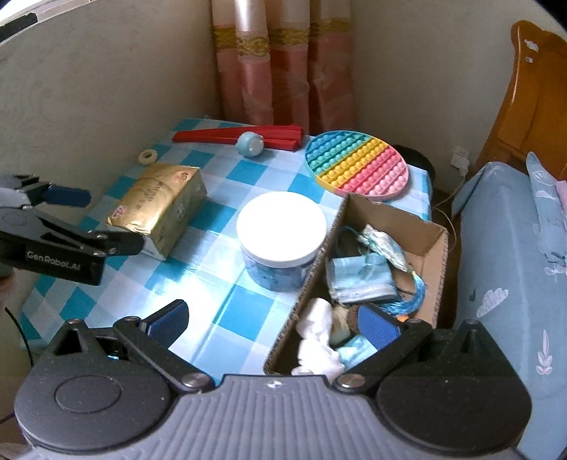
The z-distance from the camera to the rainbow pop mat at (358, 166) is 43.0 cm.
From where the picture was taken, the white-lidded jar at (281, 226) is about 27.6 cm away.
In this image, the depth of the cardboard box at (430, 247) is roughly 30.1 cm.
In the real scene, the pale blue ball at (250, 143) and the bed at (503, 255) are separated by 69.5 cm, point to point.
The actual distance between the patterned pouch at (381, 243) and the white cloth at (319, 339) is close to 13.7 cm.
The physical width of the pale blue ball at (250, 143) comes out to 4.8 cm.
